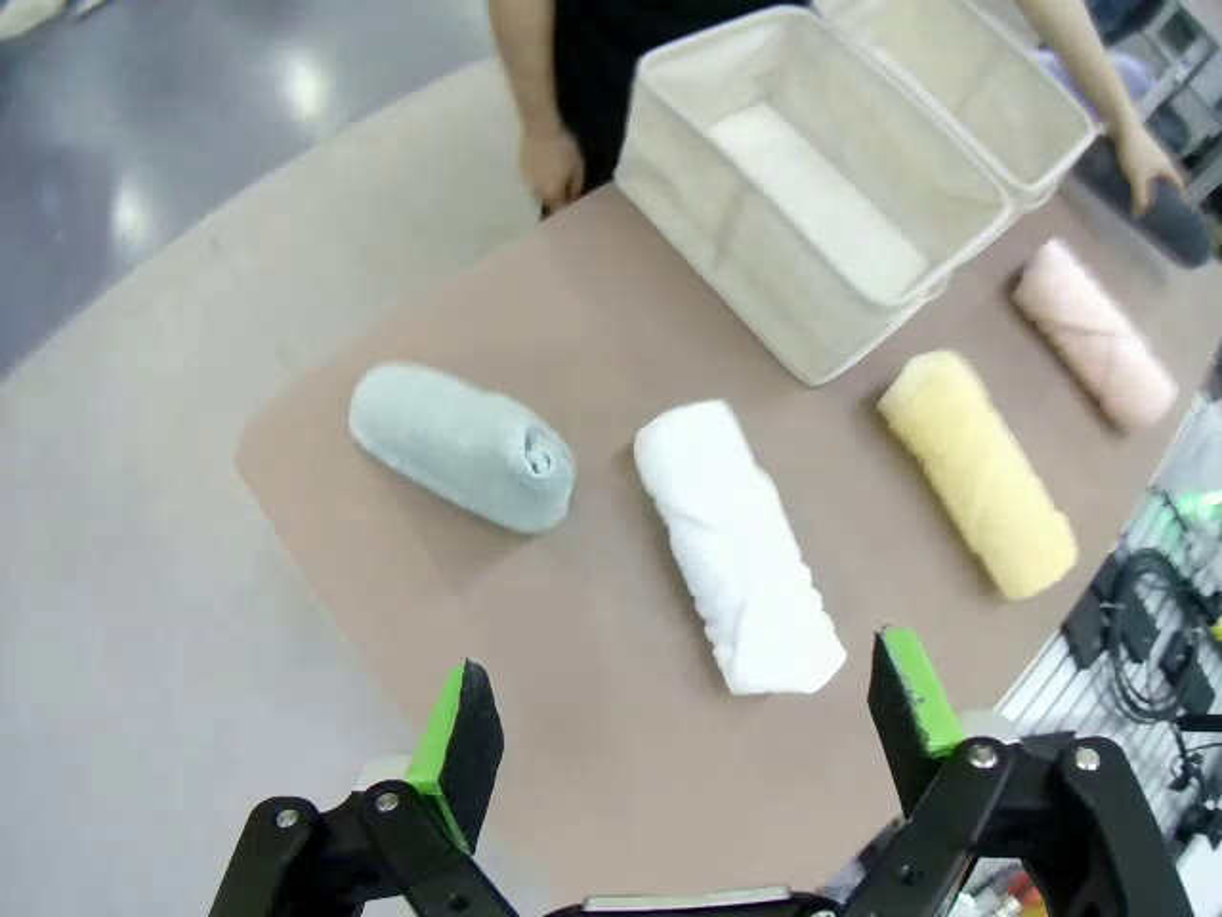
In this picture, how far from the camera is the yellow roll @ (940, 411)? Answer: ~509 millimetres
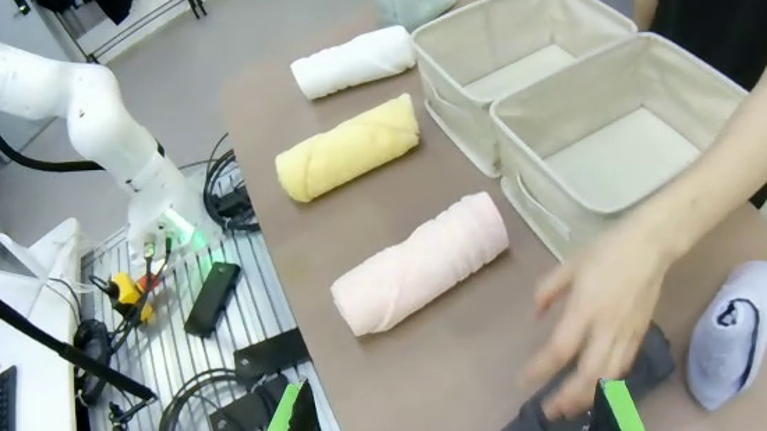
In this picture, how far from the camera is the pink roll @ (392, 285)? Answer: ~564 millimetres
